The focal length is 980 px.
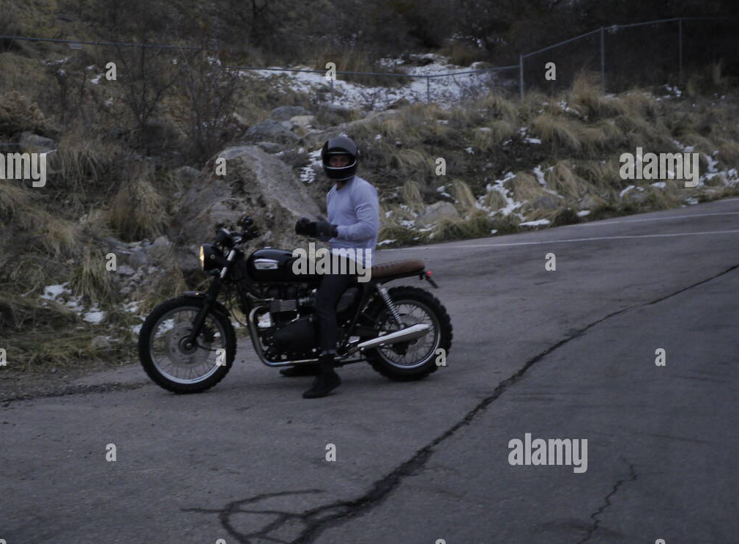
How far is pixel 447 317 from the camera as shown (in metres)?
8.04

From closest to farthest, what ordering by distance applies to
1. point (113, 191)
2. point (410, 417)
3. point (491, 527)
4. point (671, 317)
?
1. point (491, 527)
2. point (410, 417)
3. point (671, 317)
4. point (113, 191)

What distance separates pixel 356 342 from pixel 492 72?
23656 mm

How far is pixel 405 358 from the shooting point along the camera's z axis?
314 inches

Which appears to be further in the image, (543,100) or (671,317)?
(543,100)

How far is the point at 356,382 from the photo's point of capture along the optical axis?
8.07 metres

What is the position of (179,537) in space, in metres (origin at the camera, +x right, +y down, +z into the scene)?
(-0.90, 1.26, 4.58)

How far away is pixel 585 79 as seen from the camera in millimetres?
26554

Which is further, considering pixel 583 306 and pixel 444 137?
pixel 444 137

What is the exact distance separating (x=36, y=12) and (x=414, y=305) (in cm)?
2744

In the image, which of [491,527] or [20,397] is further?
[20,397]

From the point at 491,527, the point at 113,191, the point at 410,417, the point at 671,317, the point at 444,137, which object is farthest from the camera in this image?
the point at 444,137

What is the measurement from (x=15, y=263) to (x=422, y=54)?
87.5 ft

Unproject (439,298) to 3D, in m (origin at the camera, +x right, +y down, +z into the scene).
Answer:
(0.84, 0.31, 11.73)

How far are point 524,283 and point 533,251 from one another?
2741 mm

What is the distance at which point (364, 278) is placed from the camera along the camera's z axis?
779 centimetres

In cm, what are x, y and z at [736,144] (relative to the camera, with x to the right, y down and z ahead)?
(833, -288, 2265)

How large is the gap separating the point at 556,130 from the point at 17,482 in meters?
18.4

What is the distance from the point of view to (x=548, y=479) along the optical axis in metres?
5.39

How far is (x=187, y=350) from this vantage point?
768cm

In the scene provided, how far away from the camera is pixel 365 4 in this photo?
43.4 m

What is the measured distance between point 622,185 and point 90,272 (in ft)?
40.6

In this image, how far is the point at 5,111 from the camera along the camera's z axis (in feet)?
58.0
